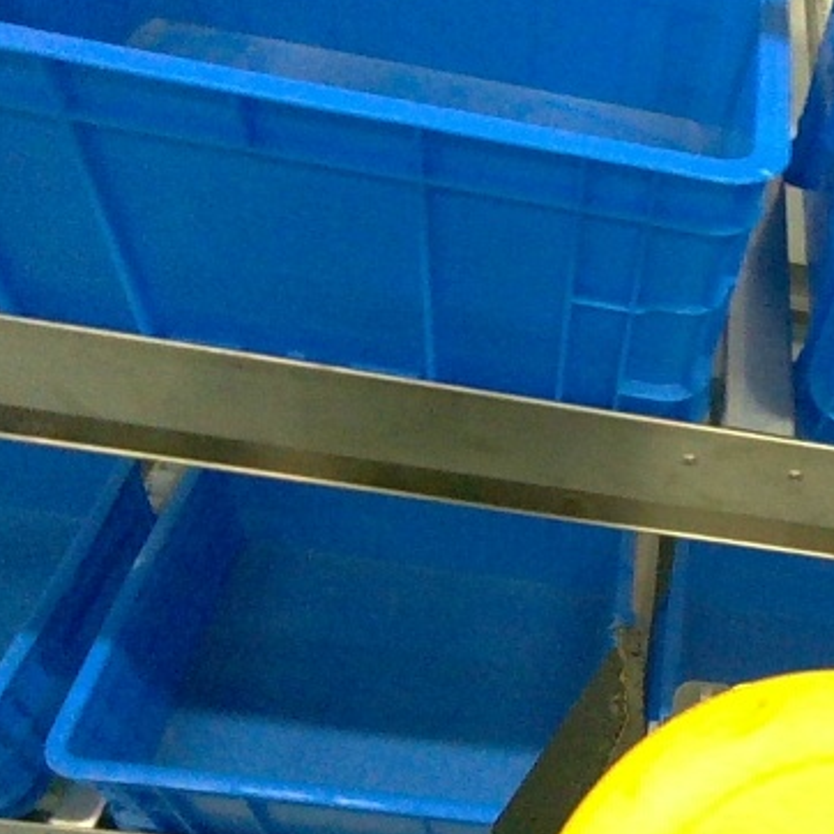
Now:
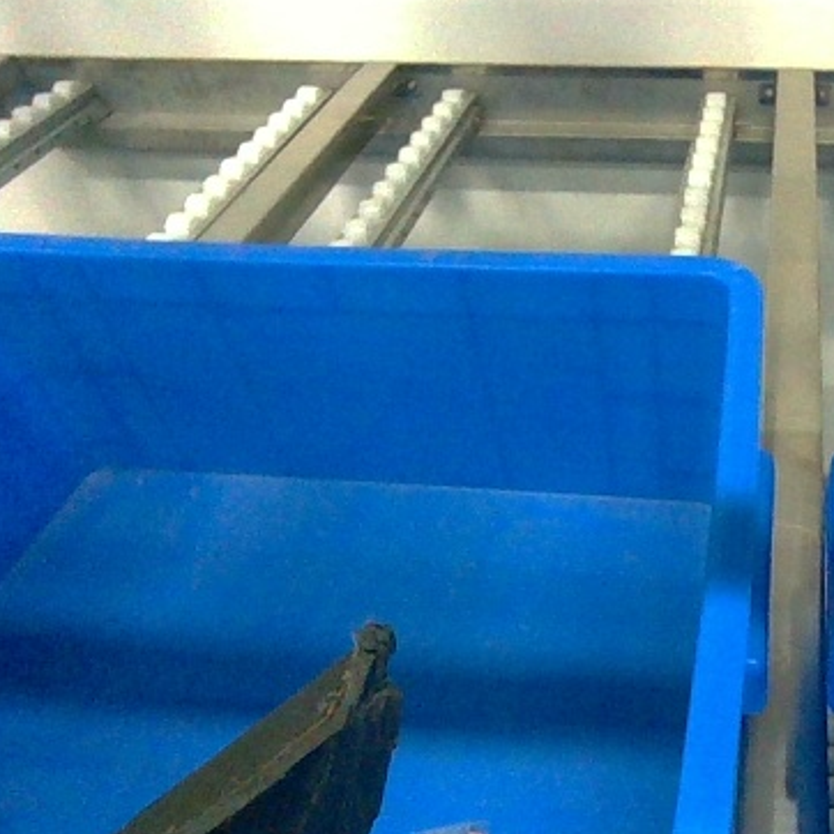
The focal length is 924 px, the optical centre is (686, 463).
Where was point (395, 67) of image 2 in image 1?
out of view
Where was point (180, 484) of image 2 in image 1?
[236, 42]
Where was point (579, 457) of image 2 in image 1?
[598, 60]
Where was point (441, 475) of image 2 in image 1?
[475, 66]
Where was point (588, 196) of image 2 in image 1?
out of view
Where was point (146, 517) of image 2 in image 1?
[208, 59]
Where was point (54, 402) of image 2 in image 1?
out of view
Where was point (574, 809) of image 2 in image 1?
hidden
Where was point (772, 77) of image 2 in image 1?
out of view
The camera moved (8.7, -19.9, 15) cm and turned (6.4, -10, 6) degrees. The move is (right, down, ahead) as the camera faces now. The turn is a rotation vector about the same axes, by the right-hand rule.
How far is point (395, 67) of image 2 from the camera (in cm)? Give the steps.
In image 1: out of view, so can't triangulate
Depth by eye: about 101.1 cm
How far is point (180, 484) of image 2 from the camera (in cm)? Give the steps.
In image 1: (236, 42)
Lens distortion: small
Corrected for the turn = (236, 42) rotated by (-6.4, 10, -6) degrees = (403, 220)
Parallax in y = 220 - 484 = -264 px
Pixels from centre = 220 - 463 = -243 px
Depth = (focal length * move down - pixels from centre * move ahead) / parallax = (924 * (-19.9) - (-243) * 15) / (-264) = (-18387.6 - (-3645)) / (-264) = -14742.6 / (-264) = 55.8 cm
